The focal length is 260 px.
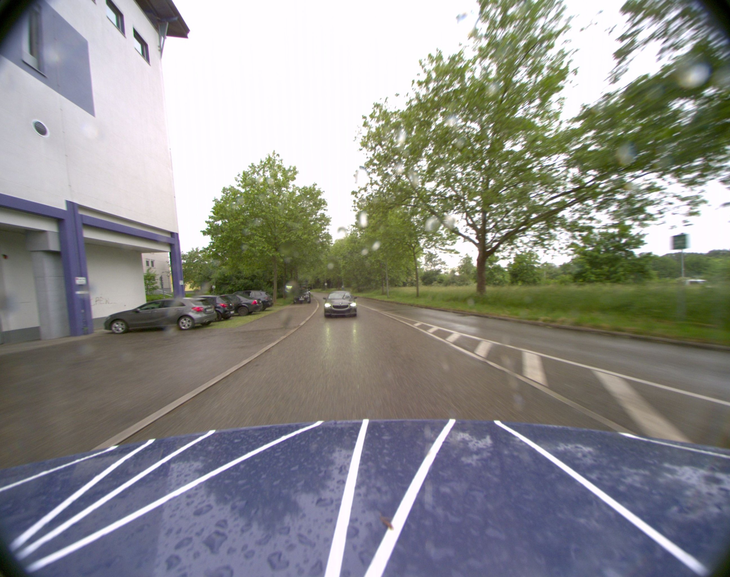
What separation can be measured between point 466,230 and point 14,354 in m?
24.7

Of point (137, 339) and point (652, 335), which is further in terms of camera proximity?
point (137, 339)

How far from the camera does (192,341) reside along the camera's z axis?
9.38m

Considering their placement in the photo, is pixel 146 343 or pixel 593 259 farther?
pixel 593 259

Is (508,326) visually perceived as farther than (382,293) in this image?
No

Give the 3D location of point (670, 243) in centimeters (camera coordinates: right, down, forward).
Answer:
(836, -131, 705)

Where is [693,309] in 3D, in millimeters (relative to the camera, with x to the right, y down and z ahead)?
(9469, 514, 7423)

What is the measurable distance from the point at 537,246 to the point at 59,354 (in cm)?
2685

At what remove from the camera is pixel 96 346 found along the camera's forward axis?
30.5 feet

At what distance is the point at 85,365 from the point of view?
6.82 meters

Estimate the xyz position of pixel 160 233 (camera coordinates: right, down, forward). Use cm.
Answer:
(-1344, -374, 1671)

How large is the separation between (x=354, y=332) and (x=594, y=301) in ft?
30.5

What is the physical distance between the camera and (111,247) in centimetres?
1445

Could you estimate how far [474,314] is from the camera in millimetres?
13156

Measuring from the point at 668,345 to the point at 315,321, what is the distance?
12.7m

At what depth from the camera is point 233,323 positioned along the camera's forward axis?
14.0 m

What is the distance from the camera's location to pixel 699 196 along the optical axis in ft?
36.2

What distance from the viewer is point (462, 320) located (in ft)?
40.0

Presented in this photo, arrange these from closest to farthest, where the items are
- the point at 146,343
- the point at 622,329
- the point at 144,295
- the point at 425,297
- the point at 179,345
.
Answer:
the point at 622,329, the point at 179,345, the point at 146,343, the point at 144,295, the point at 425,297

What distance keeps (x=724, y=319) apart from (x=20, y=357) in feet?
67.1

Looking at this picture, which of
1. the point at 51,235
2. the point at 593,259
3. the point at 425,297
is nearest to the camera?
the point at 51,235

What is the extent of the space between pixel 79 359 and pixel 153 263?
167ft

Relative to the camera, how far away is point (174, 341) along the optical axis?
954 centimetres
